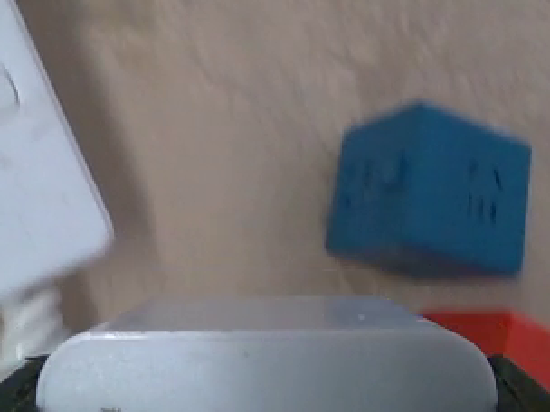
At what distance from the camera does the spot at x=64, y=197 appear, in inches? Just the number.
8.8

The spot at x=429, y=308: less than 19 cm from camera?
No.

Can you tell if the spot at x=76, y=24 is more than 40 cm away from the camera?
No.

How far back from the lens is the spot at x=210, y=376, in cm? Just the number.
8.2

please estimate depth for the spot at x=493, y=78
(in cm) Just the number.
37.3

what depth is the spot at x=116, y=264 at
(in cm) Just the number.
27.3

